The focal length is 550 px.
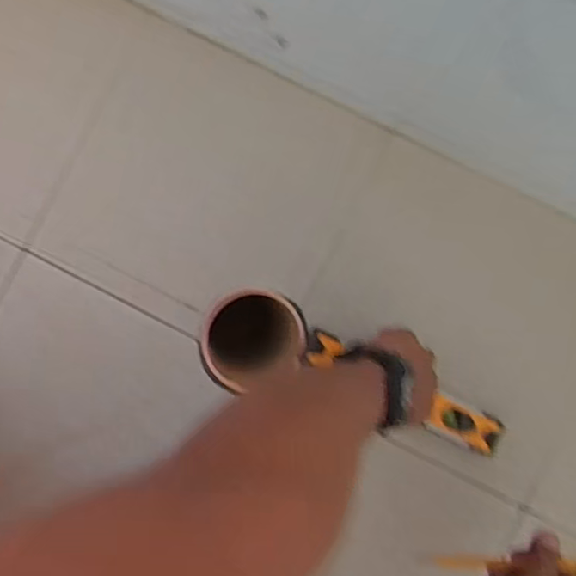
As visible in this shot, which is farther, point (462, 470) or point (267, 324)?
point (267, 324)

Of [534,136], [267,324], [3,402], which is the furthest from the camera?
[267,324]

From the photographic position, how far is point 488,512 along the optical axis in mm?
587

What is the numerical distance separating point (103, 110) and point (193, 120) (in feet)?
0.33

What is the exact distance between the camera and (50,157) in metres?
0.57

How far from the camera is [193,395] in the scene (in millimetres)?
577

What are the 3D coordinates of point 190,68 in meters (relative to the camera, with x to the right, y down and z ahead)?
(-0.111, -0.242, 0.600)

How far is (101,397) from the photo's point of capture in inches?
22.88

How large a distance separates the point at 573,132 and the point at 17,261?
20.62 inches

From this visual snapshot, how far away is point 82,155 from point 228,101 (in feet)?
0.57

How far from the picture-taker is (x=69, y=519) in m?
0.55

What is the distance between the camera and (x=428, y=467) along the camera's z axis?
1.967 feet

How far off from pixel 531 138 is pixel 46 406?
52.8 cm

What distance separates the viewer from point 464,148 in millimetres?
556

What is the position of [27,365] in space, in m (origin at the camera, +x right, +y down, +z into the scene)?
(-0.286, 0.085, 0.570)

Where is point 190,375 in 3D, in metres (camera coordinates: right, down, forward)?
(-0.107, 0.093, 0.581)

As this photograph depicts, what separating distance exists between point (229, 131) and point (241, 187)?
6.4 centimetres

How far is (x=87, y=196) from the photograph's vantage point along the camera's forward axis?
0.59 metres

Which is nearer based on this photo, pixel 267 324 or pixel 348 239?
pixel 348 239

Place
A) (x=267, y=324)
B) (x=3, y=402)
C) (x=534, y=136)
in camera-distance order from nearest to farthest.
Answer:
(x=534, y=136) → (x=3, y=402) → (x=267, y=324)

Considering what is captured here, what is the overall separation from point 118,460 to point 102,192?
0.29 m

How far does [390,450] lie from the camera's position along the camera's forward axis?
610mm
